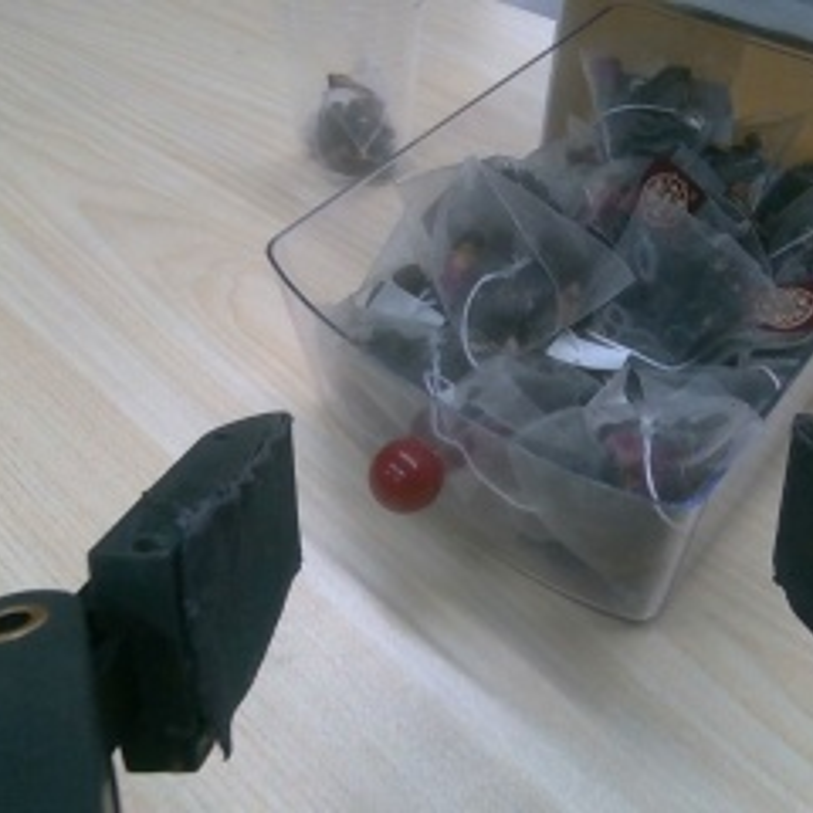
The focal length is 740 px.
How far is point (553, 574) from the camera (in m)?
0.18
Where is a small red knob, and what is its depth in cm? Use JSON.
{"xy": [408, 475], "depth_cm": 16.8}
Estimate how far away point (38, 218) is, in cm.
29.5
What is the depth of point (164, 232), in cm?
29.2
